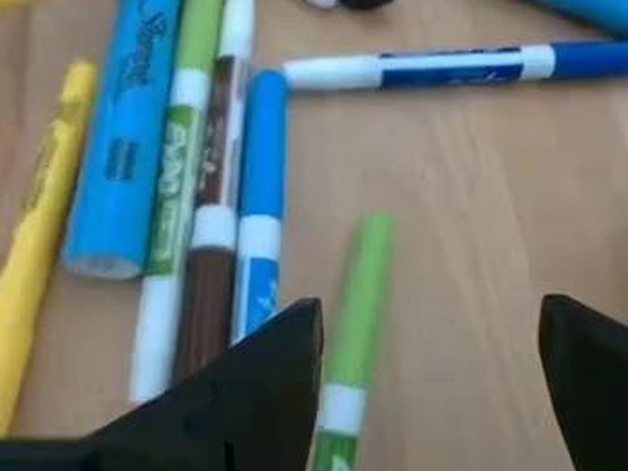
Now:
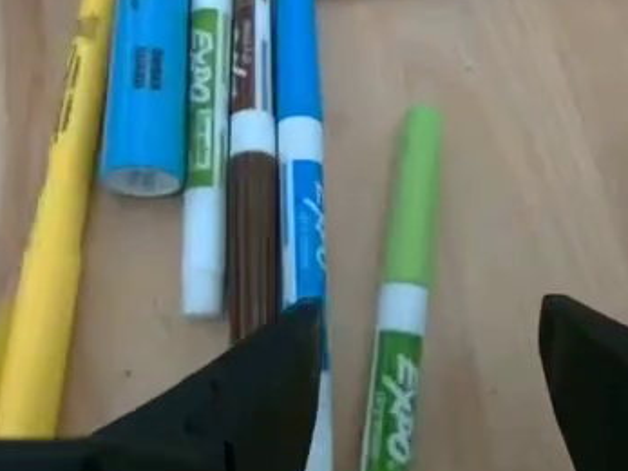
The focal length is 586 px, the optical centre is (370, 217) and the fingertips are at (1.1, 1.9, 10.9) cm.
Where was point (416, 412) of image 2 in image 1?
out of view
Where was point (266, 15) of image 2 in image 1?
[240, 115]
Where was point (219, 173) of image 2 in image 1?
[179, 262]
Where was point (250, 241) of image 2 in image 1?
[202, 332]
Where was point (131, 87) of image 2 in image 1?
[103, 177]
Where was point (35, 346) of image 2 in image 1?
out of view
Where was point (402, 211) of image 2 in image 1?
[349, 313]
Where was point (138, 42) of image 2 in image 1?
[115, 135]
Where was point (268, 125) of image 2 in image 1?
[231, 221]
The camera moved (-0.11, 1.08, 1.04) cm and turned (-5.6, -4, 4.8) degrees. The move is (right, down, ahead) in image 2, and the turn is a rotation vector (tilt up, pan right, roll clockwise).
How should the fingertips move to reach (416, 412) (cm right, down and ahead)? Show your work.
Same point in image 1: out of view, so can't triangulate
Estimated depth ≈ 13.0 cm
Right of the camera = (x - centre x) × depth / focal length = (416 - 370) × 13.0 / 586 = 1.0 cm
Down from the camera = (y - centre y) × depth / focal length = (412 - 217) × 13.0 / 586 = 4.3 cm
From the fingertips = (right, down, depth) - fingertips = (1.0, 4.3, 13.0) - (1.1, 1.9, 10.9) = (-0.1, 2.4, 2.1) cm
Is that point where the fingertips would close? no
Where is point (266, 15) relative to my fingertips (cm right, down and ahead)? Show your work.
Same point in image 1: (240, 115)
Lens distortion: small
Corrected for the turn = (240, 115) rotated by (5.6, 4, -4.8) degrees = (270, 66)
Shift in y = 66 - 15 = 51 px
Pixels from centre = 66 - 217 = -151 px
Depth = (focal length × move down - pixels from centre × move ahead) / shift = (586 × 1.08 - (-151) × 1.04) / 51 = (632.88 - (-157.04)) / 51 = 789.92 / 51 = 15.5 cm
Right of the camera = (x - centre x) × depth / focal length = (266 - 370) × 15.5 / 586 = -2.8 cm
Down from the camera = (y - centre y) × depth / focal length = (15 - 217) × 15.5 / 586 = -5.3 cm
From the fingertips = (right, down, depth) - fingertips = (-2.8, -5.3, 15.5) - (1.1, 1.9, 10.9) = (-3.9, -7.2, 4.6) cm
Is that point where the fingertips would close? no
